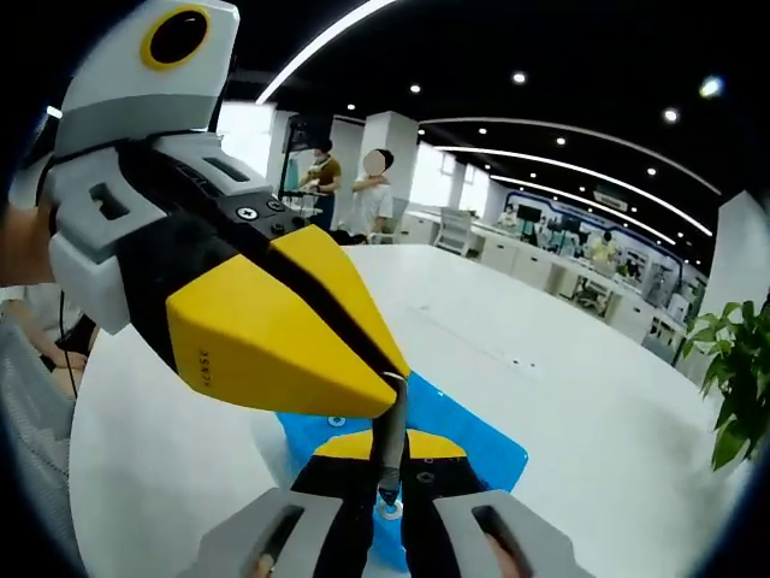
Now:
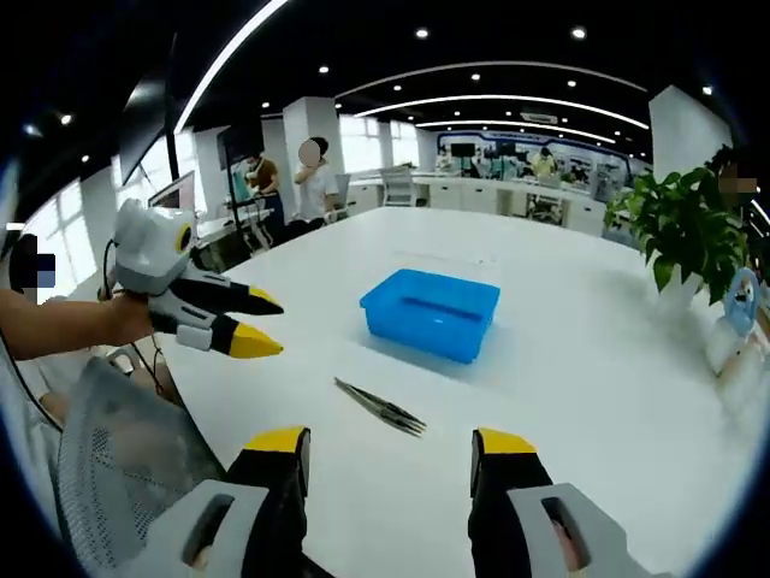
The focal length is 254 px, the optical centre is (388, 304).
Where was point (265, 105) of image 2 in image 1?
[350, 107]
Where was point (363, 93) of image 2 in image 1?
[448, 127]
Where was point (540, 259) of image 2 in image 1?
[591, 376]
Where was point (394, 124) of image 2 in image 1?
[470, 168]
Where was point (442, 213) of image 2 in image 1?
[490, 274]
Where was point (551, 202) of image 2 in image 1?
[600, 291]
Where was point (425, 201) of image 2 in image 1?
[476, 254]
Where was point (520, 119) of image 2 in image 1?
[591, 198]
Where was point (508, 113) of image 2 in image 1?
[581, 189]
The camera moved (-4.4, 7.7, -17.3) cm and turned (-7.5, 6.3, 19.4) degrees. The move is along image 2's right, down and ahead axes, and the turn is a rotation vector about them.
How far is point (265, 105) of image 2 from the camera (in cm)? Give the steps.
Match in image 1: (350, 107)
Lens distortion: too large to triangulate
Depth ~ 281.6 cm
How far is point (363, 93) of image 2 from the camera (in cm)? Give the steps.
Match in image 1: (448, 127)
Lens distortion: too large to triangulate
Depth ~ 324.5 cm
